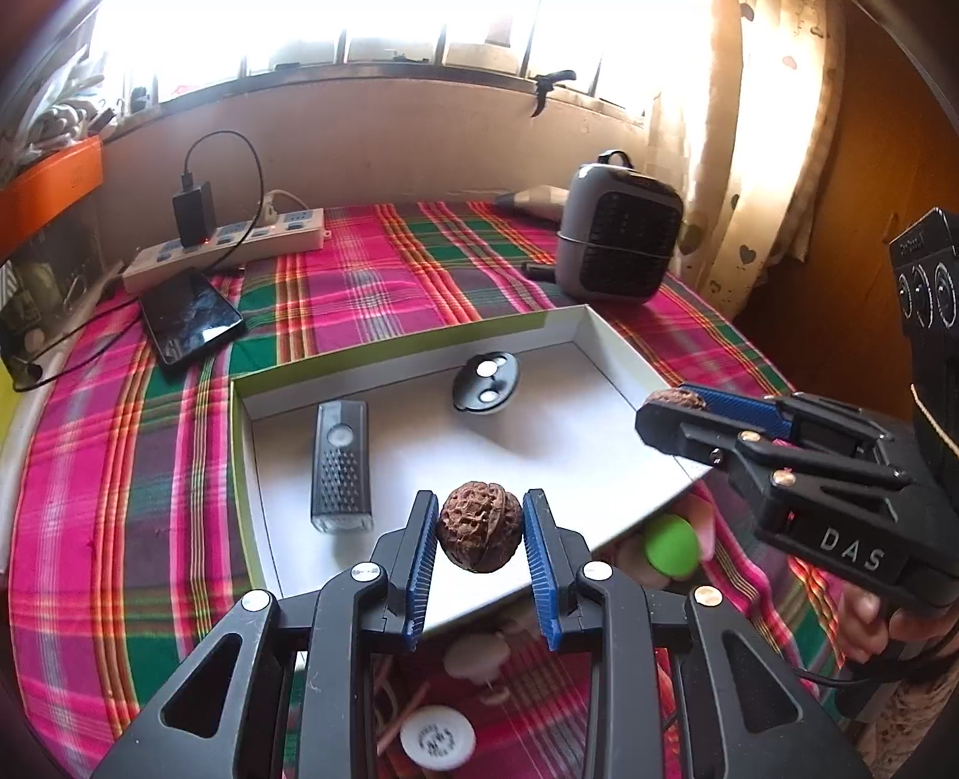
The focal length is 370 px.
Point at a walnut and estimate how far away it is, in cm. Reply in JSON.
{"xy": [478, 526], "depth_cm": 10.6}
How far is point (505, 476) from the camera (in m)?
0.195
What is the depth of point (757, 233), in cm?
63.6
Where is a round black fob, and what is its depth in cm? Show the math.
Position in the image: (487, 381)
Endpoints: (454, 379), (516, 385)
Size in the image = √((516 − 454)² + (385 − 379)²) = 62 px
Physical size ≈ 3.8 cm
Distance from the camera = focal length × physical size ÷ size in the image = 370 × 3.8 ÷ 62 = 22.7 cm
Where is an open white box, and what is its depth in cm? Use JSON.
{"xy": [624, 372], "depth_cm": 24.6}
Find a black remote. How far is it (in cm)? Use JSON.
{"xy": [340, 468], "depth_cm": 15.7}
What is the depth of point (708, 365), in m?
0.307
